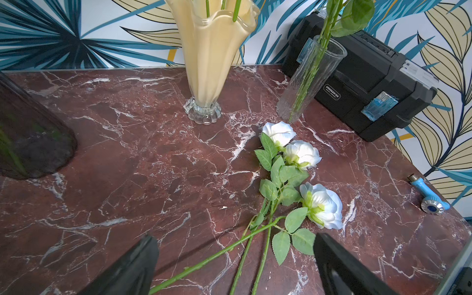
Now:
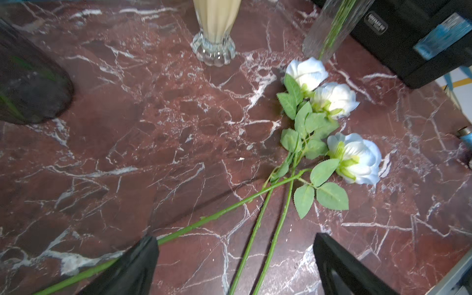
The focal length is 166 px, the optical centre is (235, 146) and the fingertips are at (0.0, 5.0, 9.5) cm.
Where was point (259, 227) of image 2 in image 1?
[240, 276]
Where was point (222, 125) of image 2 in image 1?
[208, 176]
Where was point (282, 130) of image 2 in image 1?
[260, 179]
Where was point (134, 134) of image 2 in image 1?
[127, 186]
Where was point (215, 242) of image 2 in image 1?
[197, 293]
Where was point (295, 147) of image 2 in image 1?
[271, 196]
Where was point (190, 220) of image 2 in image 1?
[174, 271]
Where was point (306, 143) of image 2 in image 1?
[281, 192]
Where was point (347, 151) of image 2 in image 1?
[314, 199]
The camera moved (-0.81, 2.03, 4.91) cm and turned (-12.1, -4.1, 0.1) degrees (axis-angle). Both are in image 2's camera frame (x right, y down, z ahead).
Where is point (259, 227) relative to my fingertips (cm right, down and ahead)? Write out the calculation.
Same point in image 1: (240, 276)
Lens distortion: small
With the camera's turn undone = (240, 276) rotated by (12.1, 4.1, -0.1) degrees = (251, 227)
Disparity in x = 251 − 259 = -8 px, too small to triangulate
Depth ≈ 25.4 cm
Right of the camera ≈ 3.6 cm
Down from the camera ≈ 11.6 cm
From the fingertips = (right, down, depth) − fingertips = (3.6, 11.6, 25.4) − (0.0, 5.0, 9.5) = (3.6, 6.6, 15.9) cm
Between the fingers? no
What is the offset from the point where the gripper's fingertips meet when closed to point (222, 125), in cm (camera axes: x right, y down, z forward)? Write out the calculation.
Same point in image 1: (208, 176)
Lens distortion: small, but non-square pixels can throw off triangulation
Depth ≈ 30.1 cm
Right of the camera ≈ -2.4 cm
Down from the camera ≈ -3.6 cm
From the fingertips = (right, down, depth) − fingertips = (-2.4, -3.6, 30.1) − (0.0, 5.0, 9.5) = (-2.4, -8.6, 20.6) cm
Between the fingers? no
